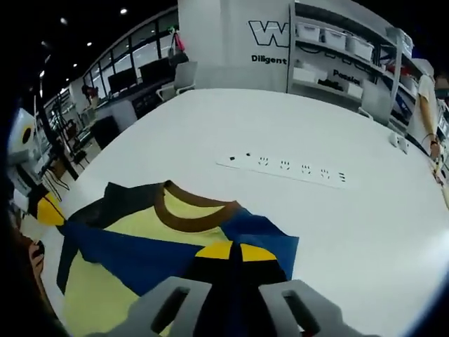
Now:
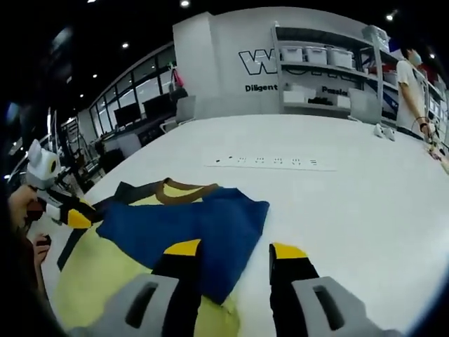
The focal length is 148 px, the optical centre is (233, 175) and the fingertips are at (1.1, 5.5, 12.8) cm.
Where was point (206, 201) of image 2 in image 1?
[227, 235]
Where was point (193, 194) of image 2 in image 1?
[209, 219]
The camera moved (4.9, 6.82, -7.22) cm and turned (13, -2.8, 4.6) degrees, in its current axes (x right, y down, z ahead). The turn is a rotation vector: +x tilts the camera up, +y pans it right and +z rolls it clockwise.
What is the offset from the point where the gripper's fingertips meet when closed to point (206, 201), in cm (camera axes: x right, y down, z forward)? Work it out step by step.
In image 1: (227, 235)
Lens distortion: small
Without the rotation = (227, 235) rotated by (-13, 2.8, -4.6) degrees = (241, 279)
Disparity in y = 279 − 201 = 78 px
Pixels from centre = 279 − 175 = 104 px
Depth = (focal length × move down − pixels from centre × move ahead) / disparity = (148 × 6.82 − 104 × (-7.22)) / 78 = (1009.36 − (-750.88)) / 78 = 1760.24 / 78 = 22.6 cm
Right of the camera ≈ -4.2 cm
Down from the camera ≈ 4.1 cm
Offset = (right, down, depth) − fingertips = (-4.2, 4.1, 22.6) − (1.1, 5.5, 12.8) = (-5.3, -1.4, 9.8) cm
Between the fingers? no
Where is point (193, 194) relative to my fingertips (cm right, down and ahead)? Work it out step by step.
In image 1: (209, 219)
Lens distortion: small
Without the rotation = (209, 219) rotated by (-13, 2.8, -4.6) degrees = (220, 260)
Disparity in y = 260 − 194 = 66 px
Pixels from centre = 260 − 175 = 85 px
Depth = (focal length × move down − pixels from centre × move ahead) / disparity = (148 × 6.82 − 85 × (-7.22)) / 66 = (1009.36 − (-613.7)) / 66 = 1623.06 / 66 = 24.6 cm
Right of the camera ≈ -6.8 cm
Down from the camera ≈ 3.3 cm
Offset = (right, down, depth) − fingertips = (-6.8, 3.3, 24.6) − (1.1, 5.5, 12.8) = (-7.9, -2.2, 11.8) cm
Between the fingers? no
